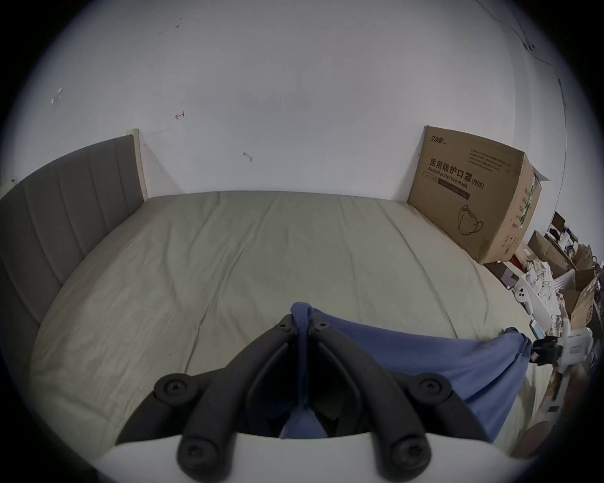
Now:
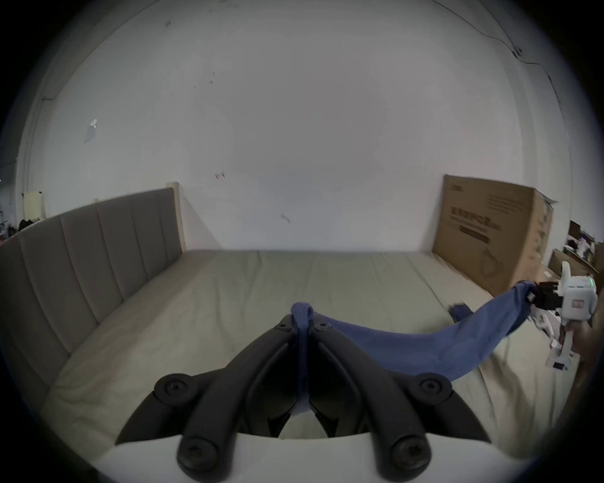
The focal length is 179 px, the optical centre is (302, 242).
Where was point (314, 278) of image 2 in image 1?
[272, 215]
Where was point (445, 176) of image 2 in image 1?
[426, 127]
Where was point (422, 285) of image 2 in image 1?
[392, 231]
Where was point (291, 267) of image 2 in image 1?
[250, 205]
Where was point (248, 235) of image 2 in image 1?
[209, 176]
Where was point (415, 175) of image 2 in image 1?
[393, 121]
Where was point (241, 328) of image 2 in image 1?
[185, 266]
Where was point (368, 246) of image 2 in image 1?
[338, 189]
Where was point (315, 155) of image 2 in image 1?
[282, 90]
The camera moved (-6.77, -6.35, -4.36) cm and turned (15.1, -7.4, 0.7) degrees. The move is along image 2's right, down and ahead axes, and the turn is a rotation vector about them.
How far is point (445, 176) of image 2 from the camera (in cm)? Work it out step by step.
Match in image 1: (426, 127)
Lens distortion: too large to triangulate
Depth by eye ~ 80.8 cm
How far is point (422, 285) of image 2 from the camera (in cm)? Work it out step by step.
Match in image 1: (392, 231)
Lens distortion: too large to triangulate
Depth by eye ~ 59.0 cm
